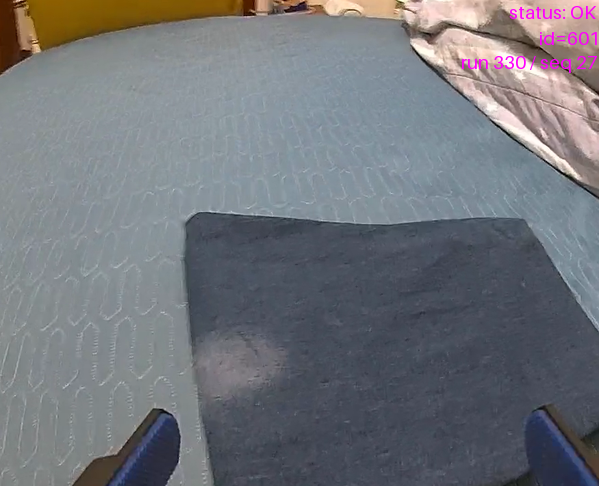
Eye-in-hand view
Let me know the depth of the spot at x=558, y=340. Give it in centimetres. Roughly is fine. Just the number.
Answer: 33
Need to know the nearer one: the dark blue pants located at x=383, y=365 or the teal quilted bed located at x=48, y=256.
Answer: dark blue pants
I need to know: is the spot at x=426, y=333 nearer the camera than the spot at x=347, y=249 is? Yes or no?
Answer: yes
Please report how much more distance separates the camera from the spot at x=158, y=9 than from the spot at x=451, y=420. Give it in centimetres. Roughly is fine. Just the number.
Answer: 111
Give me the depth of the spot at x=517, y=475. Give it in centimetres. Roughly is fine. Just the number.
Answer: 24
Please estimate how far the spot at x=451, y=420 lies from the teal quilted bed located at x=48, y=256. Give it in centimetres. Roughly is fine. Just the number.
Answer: 45
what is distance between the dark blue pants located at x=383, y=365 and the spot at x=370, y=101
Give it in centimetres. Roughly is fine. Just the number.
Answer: 60
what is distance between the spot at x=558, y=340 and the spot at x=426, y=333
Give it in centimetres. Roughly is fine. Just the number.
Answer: 13
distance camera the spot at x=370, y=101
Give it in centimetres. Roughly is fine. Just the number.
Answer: 79
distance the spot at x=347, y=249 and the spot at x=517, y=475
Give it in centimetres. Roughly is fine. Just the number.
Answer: 26
